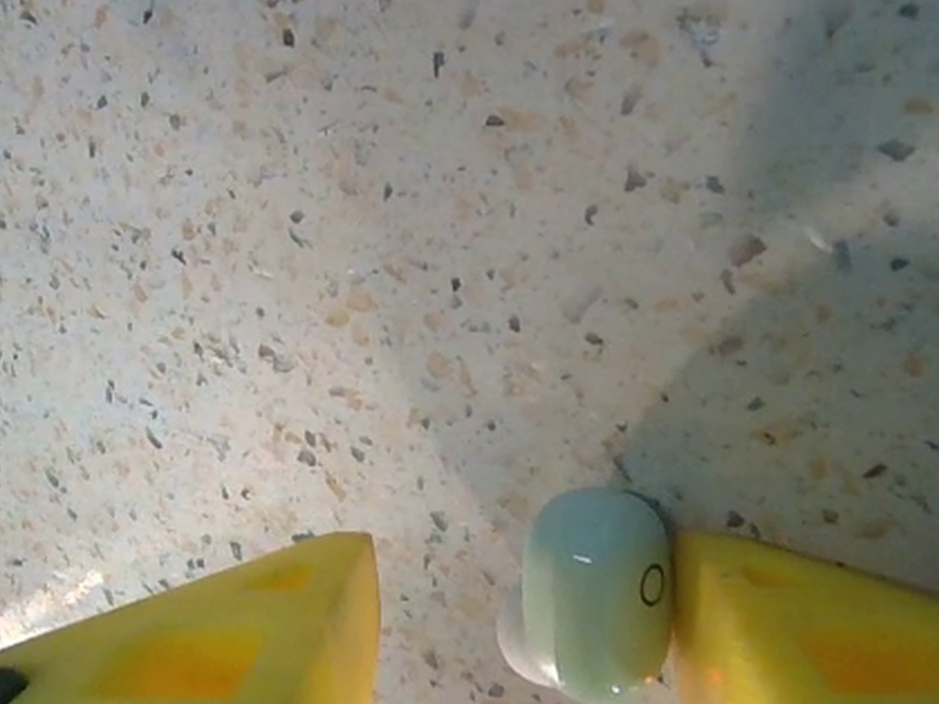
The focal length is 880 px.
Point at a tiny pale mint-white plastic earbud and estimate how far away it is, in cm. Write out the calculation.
Position in the image: (583, 628)
Edge pixels: (561, 691), (635, 496)
Span in the image = √((635 - 561)² + (691 - 496)²) = 209 px
Actual span ≈ 2.2 cm
Distance from the camera = focal length · actual span / span in the image = 880 · 2.2 / 209 = 9.3 cm
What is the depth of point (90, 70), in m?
0.126
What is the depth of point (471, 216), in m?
0.097
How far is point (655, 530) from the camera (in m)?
0.091
